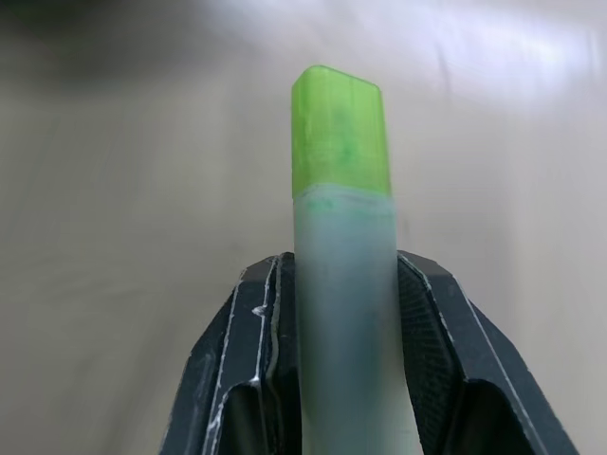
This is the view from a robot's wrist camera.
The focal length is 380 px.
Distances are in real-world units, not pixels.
The vector from point x=377, y=276 to point x=377, y=225 has a length of 12 millimetres.
The vector from point x=336, y=110 to point x=365, y=263 has a length of 36 millimetres.
The vector from point x=372, y=218 to point x=333, y=434 has a length of 46 millimetres.
In camera coordinates, point x=377, y=225 has a depth of 85 millimetres.
Looking through the camera, point x=365, y=263 is about 81 millimetres away.
The photo places point x=336, y=110 at a depth of 87 millimetres.
By my estimate, point x=372, y=218 is 84 millimetres from the camera.
